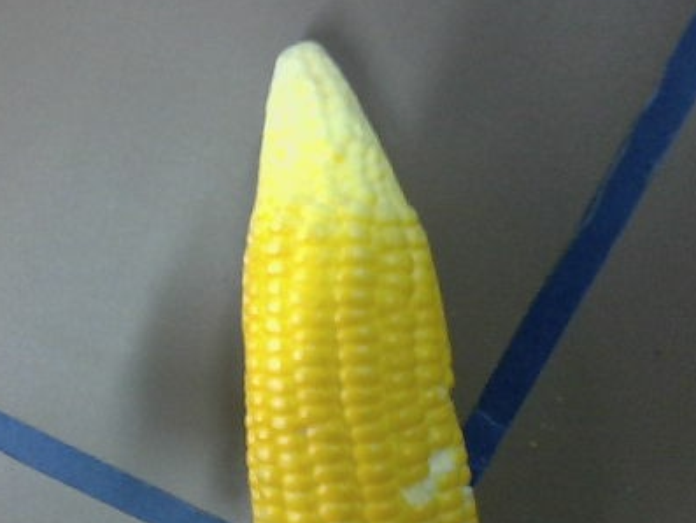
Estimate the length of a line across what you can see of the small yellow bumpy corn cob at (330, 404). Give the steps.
Physical size ≈ 4.2 cm
Opposite edges: (245, 414), (449, 391)
Size in pixels = √((449 - 245)² + (414 - 391)²) = 205 px
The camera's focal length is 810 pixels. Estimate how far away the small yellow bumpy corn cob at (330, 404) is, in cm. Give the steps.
Distance = focal length × physical size / size in pixels = 810 × 4.2 / 205 = 16.6 cm
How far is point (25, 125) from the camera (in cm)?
19.1
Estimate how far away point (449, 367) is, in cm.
16.6
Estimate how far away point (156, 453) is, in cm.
20.5
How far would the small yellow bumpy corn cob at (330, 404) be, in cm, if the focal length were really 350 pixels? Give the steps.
Distance = focal length × physical size / size in pixels = 350 × 4.2 / 205 = 7.2 cm
